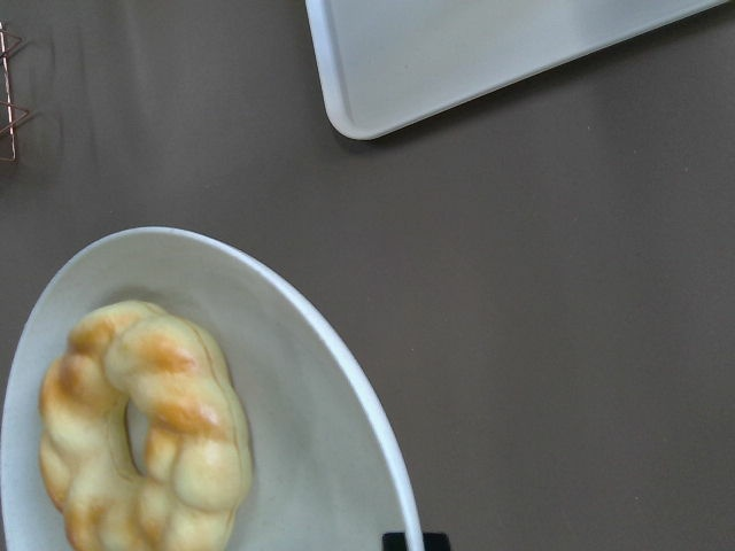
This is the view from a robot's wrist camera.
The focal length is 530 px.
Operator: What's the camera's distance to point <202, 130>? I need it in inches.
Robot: ~18.3in
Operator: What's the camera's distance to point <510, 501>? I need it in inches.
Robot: ~13.2in
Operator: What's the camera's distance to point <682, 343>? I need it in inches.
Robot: ~11.5in
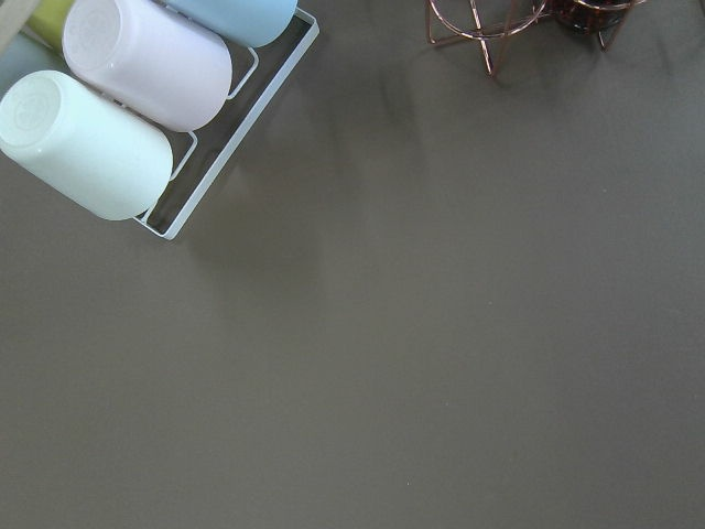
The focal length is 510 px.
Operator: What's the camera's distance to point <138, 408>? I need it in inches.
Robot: ~16.4in
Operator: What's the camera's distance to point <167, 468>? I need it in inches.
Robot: ~16.0in
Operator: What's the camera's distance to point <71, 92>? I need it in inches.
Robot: ~11.2in
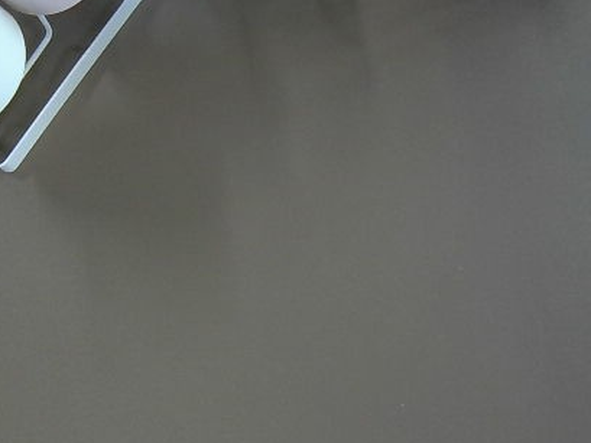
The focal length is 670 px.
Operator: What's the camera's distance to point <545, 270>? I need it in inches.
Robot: ~14.8in
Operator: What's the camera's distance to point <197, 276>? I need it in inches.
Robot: ~15.0in
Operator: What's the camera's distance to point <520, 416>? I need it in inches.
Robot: ~14.3in
